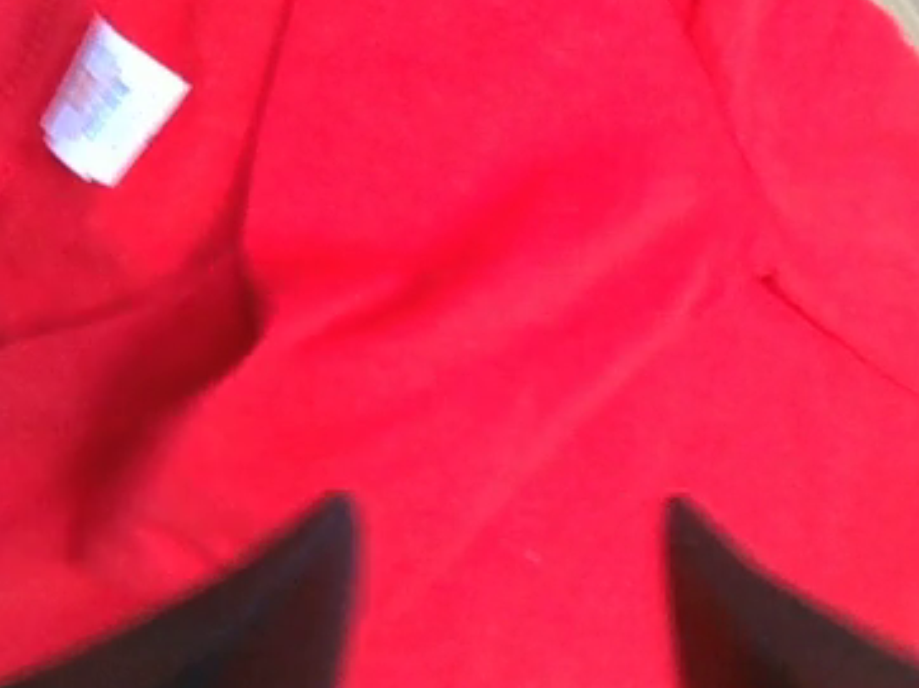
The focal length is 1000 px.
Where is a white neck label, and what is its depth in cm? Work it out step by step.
Pixel: (112, 100)
Opposite edges: (59, 162), (143, 53)
Size in pixels = √((143 - 59)² + (162 - 53)²) = 138 px
Real size ≈ 2.6 cm
Depth = focal length · real size / size in pixels = 1000 · 2.6 / 138 = 18.8 cm
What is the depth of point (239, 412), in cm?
24.1
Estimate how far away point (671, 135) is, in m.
0.30
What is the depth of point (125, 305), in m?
0.22
